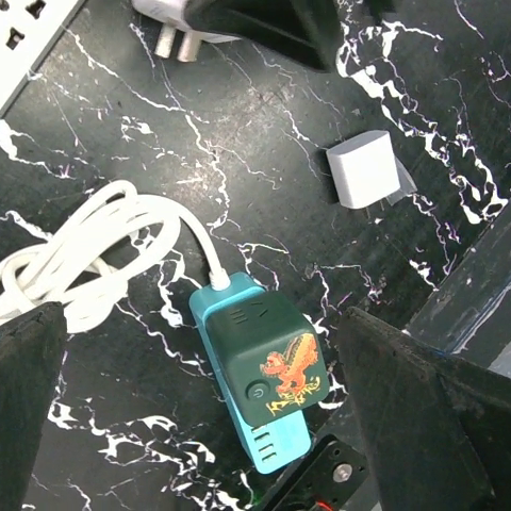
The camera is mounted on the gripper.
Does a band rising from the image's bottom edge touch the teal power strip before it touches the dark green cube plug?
yes
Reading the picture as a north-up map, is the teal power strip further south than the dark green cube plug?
yes
